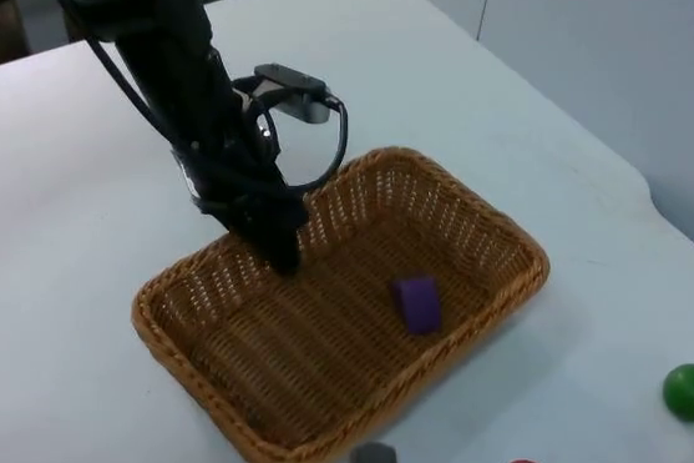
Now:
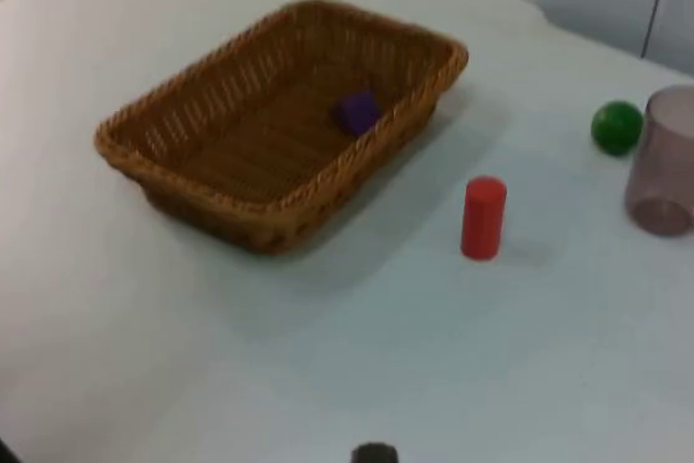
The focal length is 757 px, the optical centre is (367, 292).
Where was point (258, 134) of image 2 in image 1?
[309, 296]
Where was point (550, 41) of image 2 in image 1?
[647, 233]
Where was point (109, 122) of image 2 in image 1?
[152, 285]
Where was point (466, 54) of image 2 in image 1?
[547, 268]
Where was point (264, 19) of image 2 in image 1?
[346, 166]
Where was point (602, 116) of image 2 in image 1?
[678, 378]
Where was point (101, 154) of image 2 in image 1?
[137, 331]
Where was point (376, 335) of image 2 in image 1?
out of view
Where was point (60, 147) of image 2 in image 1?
[106, 263]
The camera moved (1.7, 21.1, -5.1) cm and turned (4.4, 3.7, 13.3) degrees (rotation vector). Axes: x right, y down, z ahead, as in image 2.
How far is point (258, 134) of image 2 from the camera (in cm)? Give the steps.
Same point in image 1: (309, 296)
Lens distortion: small
With the camera's turn undone = (309, 296) rotated by (-4.4, -3.7, -13.3) degrees = (269, 373)
Disparity in y = 373 - 134 = 239 px
Pixels from centre = 373 - 292 = 81 px
Depth = (focal length * move down - pixels from centre * move ahead) / disparity = (757 * 21.1 - 81 * (-5.1)) / 239 = (15972.7 - (-413.1)) / 239 = 16385.8 / 239 = 68.6 cm
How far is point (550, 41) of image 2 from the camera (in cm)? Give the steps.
Same point in image 1: (647, 233)
Lens distortion: small
With the camera's turn undone = (647, 233) rotated by (-4.4, -3.7, -13.3) degrees = (578, 236)
Disparity in y = 236 - 41 = 195 px
Pixels from centre = 236 - 292 = -56 px
Depth = (focal length * move down - pixels from centre * move ahead) / disparity = (757 * 21.1 - (-56) * (-5.1)) / 195 = (15972.7 - 285.6) / 195 = 15687.1 / 195 = 80.4 cm
